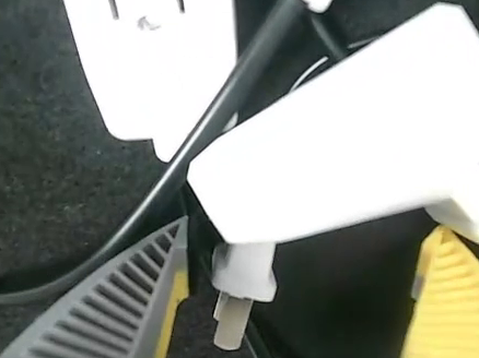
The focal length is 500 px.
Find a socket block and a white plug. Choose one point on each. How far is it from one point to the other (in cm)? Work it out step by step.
Socket block: at (142, 11), depth ≈ 10.3 cm
White plug: at (351, 146), depth ≈ 9.5 cm
Gap across the image ≈ 5.0 cm
Depth gap = 10.3 - 9.5 = 0.8 cm
Total distance = √(gap across the image² + depth gap²) = √(5.0² + 0.8²) = 5.1 cm
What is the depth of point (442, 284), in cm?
10.3
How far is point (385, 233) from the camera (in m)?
0.140
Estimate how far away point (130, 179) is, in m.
0.147
